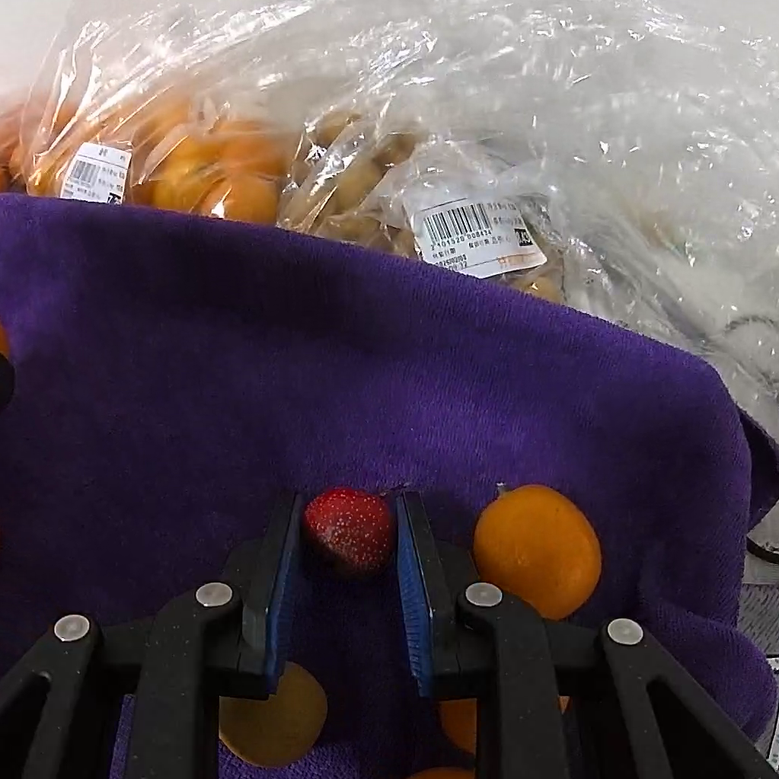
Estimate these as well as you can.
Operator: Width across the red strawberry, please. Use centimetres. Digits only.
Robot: 2.3
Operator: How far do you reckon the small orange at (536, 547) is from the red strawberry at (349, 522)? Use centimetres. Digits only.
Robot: 4.5
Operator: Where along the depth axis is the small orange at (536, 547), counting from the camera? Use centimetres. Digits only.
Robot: 9.9
